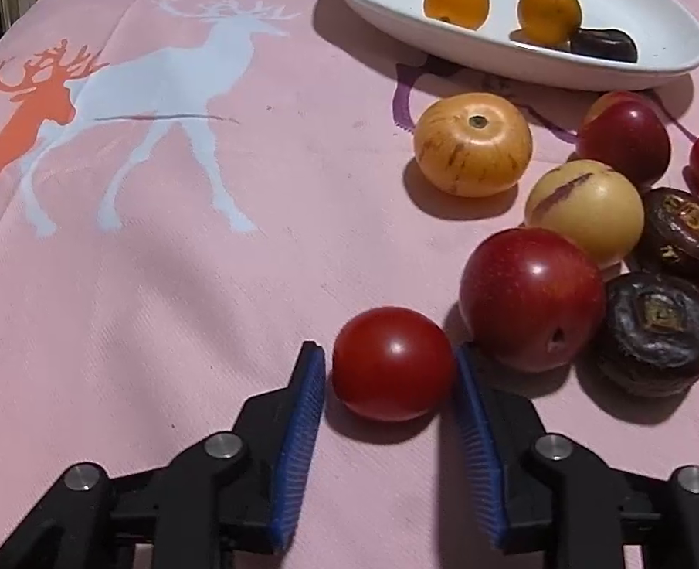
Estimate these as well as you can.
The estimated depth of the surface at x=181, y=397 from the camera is 4.8 inches.
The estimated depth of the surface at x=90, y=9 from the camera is 11.6 inches.
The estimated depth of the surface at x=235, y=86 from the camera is 8.5 inches.
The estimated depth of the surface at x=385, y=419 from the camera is 4.4 inches.
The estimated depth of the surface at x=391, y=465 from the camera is 4.4 inches.
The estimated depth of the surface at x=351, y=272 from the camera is 5.9 inches.
